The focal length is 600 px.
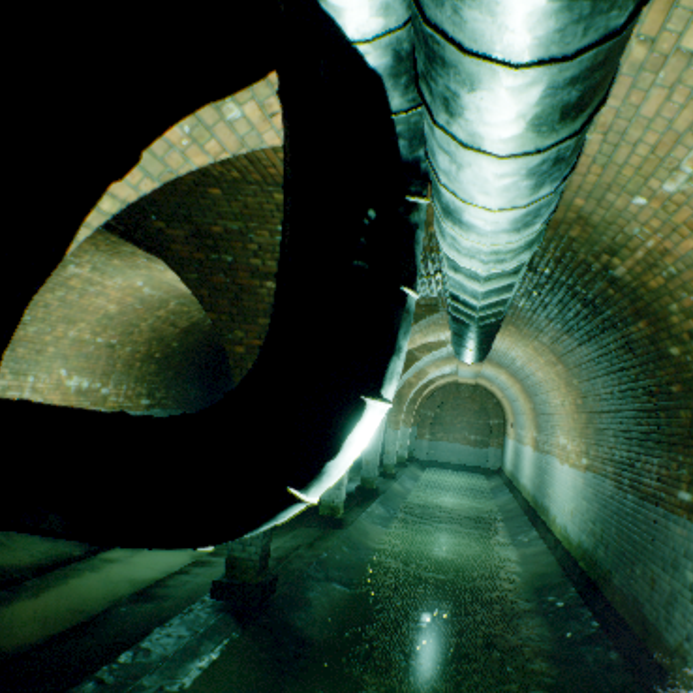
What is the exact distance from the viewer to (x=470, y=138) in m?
1.96

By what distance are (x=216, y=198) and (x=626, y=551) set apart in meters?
6.49

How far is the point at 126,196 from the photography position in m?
3.20

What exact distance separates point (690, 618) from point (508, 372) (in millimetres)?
13117

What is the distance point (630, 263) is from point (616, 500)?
4330 mm

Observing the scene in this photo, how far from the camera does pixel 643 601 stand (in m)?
6.44

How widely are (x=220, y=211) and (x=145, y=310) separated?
6.82m

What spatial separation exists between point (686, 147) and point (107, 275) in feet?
29.7

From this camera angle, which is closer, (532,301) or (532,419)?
(532,301)

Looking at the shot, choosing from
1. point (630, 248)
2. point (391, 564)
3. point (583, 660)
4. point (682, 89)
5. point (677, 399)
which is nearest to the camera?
point (682, 89)

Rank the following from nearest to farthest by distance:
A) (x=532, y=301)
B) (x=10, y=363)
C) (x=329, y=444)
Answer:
(x=329, y=444) < (x=532, y=301) < (x=10, y=363)

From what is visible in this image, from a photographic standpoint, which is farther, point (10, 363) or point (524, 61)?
point (10, 363)

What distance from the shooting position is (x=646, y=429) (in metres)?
7.03

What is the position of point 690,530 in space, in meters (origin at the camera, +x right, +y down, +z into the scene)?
(3.39, 1.82, 5.47)

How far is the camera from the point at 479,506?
64.3 ft

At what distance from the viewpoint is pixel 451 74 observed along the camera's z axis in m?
1.70

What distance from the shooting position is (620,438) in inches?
324

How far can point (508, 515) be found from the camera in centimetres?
1731

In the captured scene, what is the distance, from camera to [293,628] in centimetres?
683

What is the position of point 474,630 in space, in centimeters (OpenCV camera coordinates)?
(185, 411, 806)

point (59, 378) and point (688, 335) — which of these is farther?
point (59, 378)

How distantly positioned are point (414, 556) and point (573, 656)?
18.1 ft

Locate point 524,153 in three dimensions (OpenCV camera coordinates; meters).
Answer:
(0.57, -0.60, 1.98)
